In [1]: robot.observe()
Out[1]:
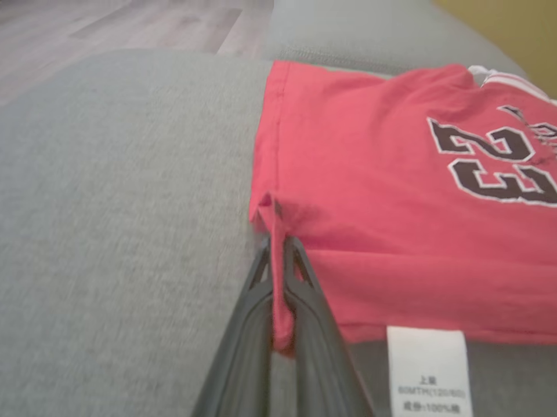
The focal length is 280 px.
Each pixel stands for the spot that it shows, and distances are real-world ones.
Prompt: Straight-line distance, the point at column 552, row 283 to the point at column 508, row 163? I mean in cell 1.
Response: 11.5 cm

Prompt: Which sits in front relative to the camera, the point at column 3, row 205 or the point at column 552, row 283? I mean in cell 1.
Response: the point at column 552, row 283

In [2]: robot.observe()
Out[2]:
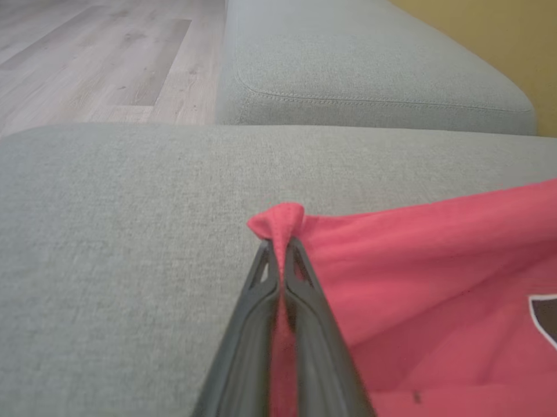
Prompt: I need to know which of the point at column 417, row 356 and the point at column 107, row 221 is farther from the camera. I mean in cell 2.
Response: the point at column 107, row 221

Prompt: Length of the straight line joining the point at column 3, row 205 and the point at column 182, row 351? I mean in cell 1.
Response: 14.1 cm

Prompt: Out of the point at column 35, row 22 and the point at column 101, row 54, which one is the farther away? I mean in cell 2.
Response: the point at column 35, row 22

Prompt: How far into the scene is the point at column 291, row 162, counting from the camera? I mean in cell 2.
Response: 22.0 cm

